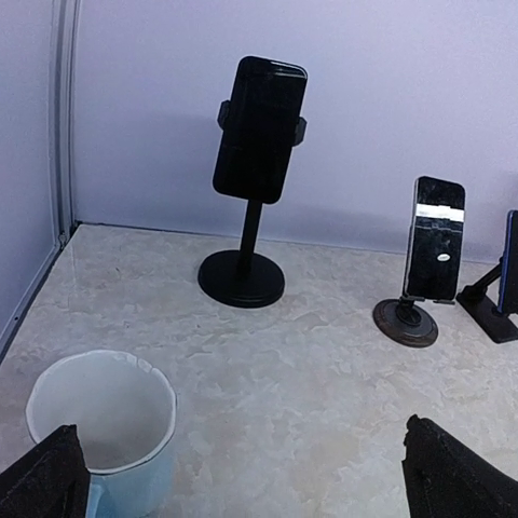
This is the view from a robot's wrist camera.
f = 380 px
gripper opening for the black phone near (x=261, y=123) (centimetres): 7.2
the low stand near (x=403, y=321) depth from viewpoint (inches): 17.8
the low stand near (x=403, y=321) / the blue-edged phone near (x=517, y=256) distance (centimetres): 20.0
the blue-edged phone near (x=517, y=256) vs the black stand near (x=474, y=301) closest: blue-edged phone
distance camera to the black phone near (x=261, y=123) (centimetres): 35.8
